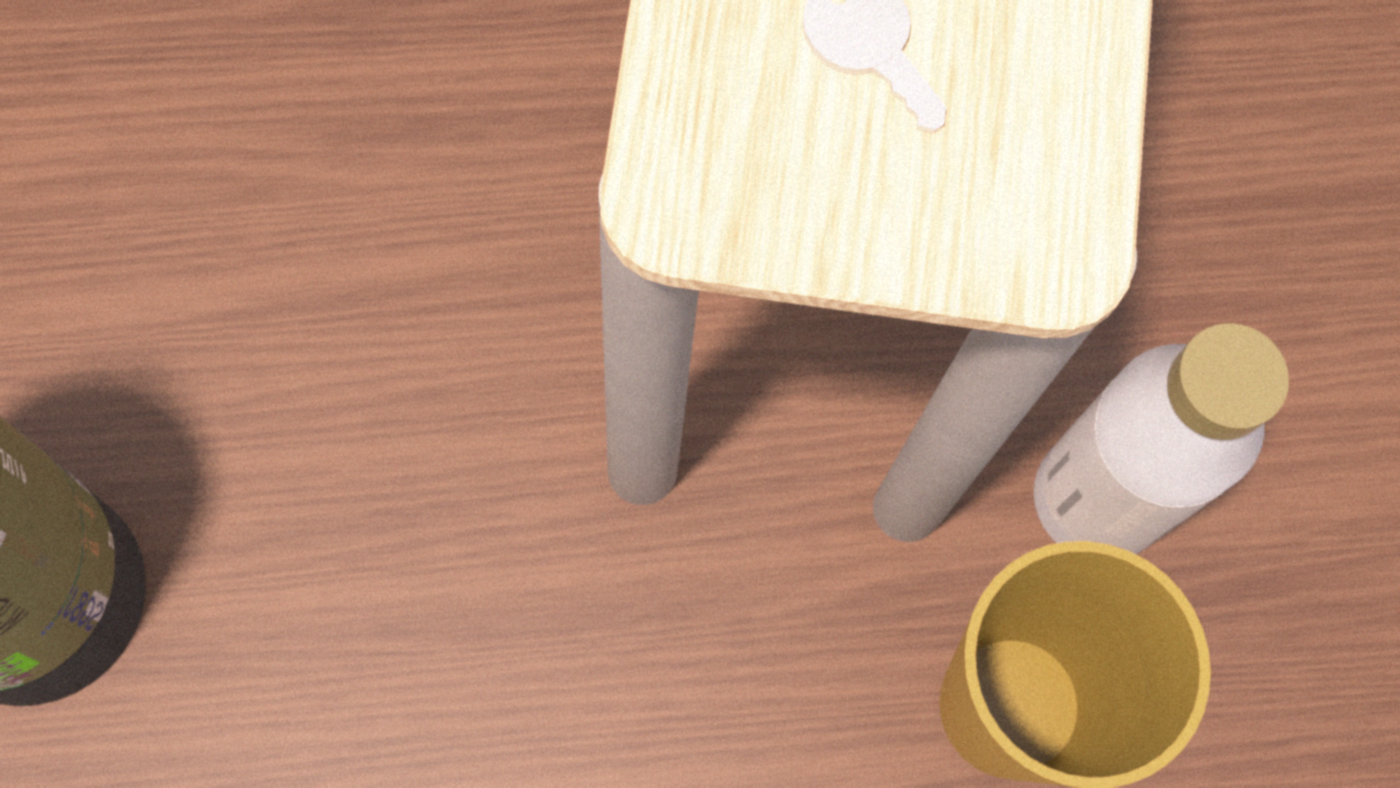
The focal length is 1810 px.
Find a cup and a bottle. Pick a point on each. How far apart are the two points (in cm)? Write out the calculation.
Cup: at (1077, 670), depth ≈ 60.4 cm
Bottle: at (1162, 439), depth ≈ 51.8 cm
Gap in the image plane ≈ 7.9 cm
Depth gap = 60.4 − 51.8 = 8.6 cm
Straight-line distance = √(gap in the image plane² + depth gap²) = √(7.9² + 8.6²) = 11.7 cm
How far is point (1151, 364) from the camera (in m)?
0.528
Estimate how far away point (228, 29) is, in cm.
67.2
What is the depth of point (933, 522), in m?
0.601
